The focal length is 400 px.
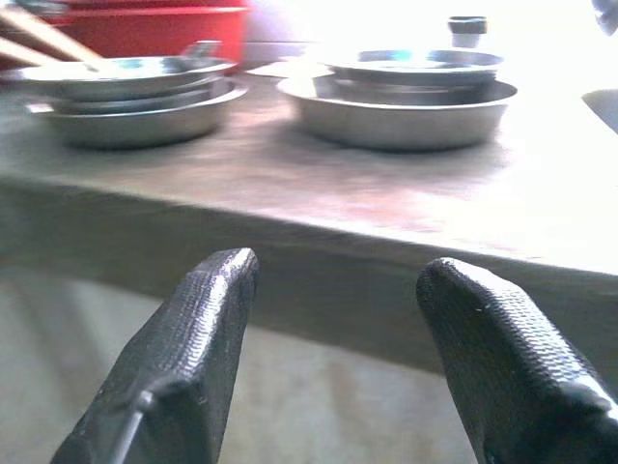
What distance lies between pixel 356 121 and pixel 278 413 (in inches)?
9.20

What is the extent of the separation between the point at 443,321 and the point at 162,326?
0.195 feet

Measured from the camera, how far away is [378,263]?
0.18 meters

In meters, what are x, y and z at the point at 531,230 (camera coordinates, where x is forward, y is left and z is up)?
(0.174, -0.097, 0.000)

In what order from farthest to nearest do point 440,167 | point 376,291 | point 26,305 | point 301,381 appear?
point 26,305, point 301,381, point 440,167, point 376,291

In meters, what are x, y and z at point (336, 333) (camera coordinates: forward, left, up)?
(0.210, -0.012, -0.054)

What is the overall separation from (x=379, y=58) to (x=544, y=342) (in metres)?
0.35

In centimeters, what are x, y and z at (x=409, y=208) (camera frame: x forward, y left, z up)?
(19.6, -4.8, 1.1)

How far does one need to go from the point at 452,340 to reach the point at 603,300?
0.346 ft

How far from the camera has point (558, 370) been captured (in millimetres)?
58

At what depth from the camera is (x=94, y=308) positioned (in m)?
0.34

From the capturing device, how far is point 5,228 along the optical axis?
0.919 feet

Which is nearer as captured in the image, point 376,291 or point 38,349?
point 376,291

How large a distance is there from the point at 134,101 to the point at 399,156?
0.594ft

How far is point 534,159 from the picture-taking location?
0.838 ft

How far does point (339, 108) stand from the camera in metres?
0.25

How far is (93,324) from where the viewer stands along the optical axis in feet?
1.16

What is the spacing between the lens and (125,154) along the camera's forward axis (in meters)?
0.28

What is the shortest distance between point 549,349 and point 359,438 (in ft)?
0.89

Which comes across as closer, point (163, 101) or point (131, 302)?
point (163, 101)

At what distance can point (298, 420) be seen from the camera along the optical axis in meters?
0.31

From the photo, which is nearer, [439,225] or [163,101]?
[439,225]

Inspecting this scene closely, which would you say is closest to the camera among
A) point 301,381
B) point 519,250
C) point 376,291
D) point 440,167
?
point 519,250
